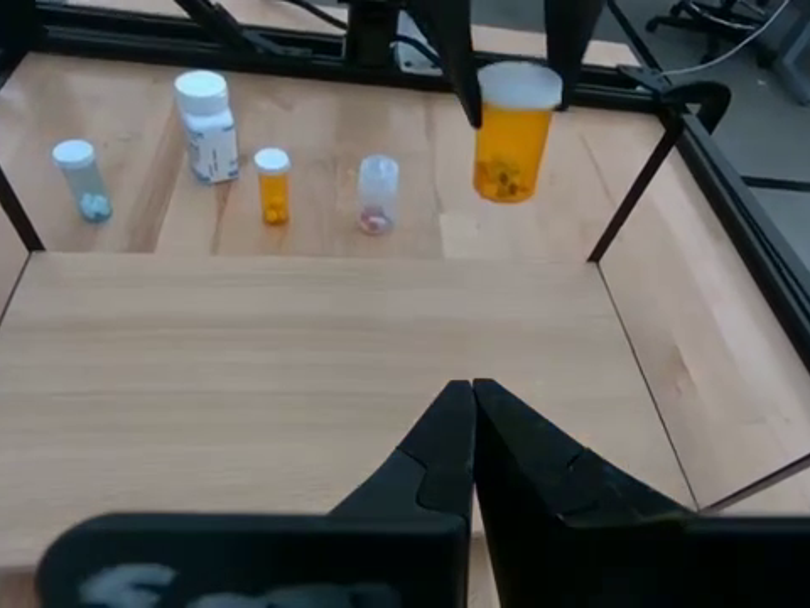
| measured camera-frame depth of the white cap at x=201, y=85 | 0.436 m |
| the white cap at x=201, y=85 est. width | 0.039 m |
